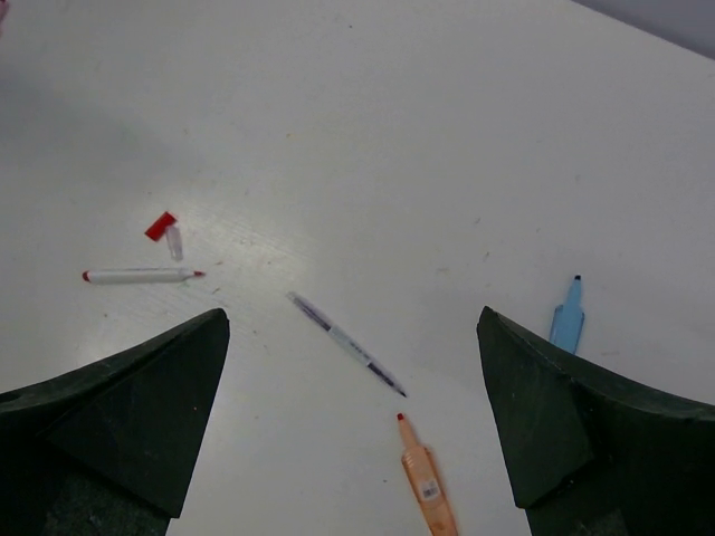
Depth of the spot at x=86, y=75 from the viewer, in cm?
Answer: 46.7cm
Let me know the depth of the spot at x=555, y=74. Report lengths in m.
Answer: 0.482m
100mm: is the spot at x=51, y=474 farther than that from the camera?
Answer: No
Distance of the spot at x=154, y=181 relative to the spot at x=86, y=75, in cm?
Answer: 14.8cm
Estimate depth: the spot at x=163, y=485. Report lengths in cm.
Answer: 10.4cm
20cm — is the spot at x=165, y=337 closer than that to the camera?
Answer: Yes
